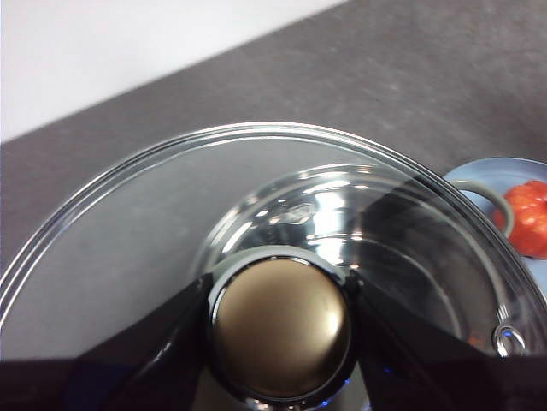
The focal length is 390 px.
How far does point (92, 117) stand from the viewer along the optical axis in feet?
2.181

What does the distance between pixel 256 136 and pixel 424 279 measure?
0.103 meters

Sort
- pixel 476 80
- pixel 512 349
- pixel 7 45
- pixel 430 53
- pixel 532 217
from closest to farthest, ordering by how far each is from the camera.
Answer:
1. pixel 512 349
2. pixel 532 217
3. pixel 7 45
4. pixel 476 80
5. pixel 430 53

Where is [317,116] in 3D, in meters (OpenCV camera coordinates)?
(0.058, -0.136, 0.594)

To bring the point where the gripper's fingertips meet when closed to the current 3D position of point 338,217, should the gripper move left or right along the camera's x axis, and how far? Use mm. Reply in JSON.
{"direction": "right", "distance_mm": 27}

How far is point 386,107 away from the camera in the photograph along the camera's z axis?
58.9 cm

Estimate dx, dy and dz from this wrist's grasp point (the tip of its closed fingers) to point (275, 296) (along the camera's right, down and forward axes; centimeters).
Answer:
(-0.1, -0.2, -2.6)

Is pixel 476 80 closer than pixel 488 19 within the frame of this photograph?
Yes

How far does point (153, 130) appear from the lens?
622mm

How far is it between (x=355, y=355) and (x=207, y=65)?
695 millimetres

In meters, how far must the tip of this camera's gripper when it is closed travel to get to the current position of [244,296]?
0.028

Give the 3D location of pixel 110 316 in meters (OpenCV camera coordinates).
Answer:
(-0.180, 0.117, 0.415)

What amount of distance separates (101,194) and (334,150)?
0.111 m

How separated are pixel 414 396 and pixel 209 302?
6.0cm

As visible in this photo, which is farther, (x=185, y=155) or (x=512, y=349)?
(x=185, y=155)

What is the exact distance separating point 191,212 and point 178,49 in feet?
1.843

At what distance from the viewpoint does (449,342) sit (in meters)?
0.085

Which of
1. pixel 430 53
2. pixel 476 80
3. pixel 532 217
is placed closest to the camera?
pixel 532 217

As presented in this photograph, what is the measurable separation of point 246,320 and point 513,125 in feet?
1.848

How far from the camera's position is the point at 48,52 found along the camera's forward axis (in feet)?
1.868

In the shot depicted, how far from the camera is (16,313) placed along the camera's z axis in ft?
0.521

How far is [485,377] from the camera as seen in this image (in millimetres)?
57

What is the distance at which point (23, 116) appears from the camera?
611 millimetres

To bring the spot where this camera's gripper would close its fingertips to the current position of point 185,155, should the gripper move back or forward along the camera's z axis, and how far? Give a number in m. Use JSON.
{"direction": "forward", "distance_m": 0.053}

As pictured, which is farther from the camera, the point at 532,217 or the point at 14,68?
the point at 14,68

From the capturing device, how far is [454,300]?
168 mm

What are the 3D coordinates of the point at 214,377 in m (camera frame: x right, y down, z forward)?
(-0.018, 0.046, 0.105)
